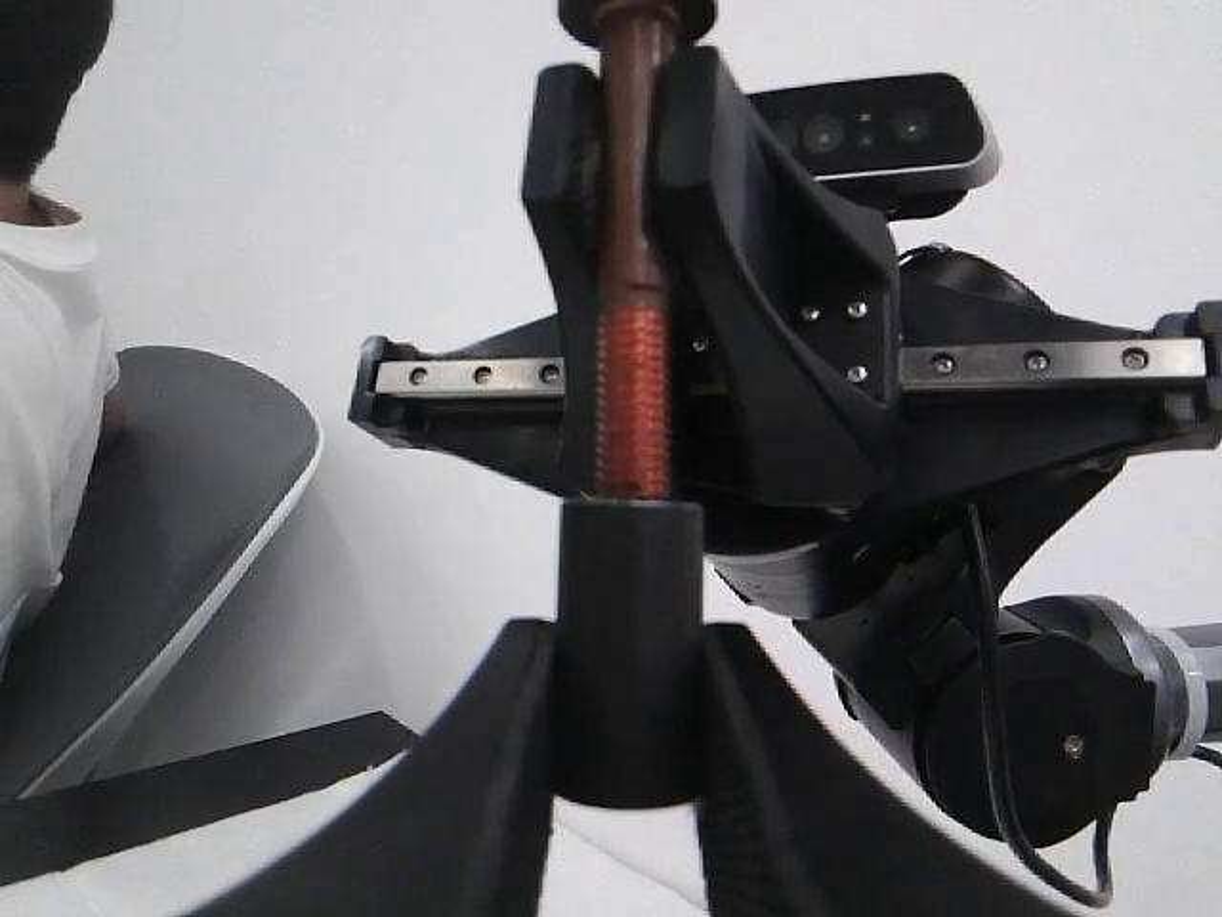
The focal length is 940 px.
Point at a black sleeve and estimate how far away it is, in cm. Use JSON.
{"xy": [631, 642], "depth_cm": 10.4}
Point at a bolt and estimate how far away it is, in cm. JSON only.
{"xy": [631, 394], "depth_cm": 11.2}
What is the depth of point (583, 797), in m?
0.102
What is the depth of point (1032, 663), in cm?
26.2
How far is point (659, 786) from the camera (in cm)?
10.2
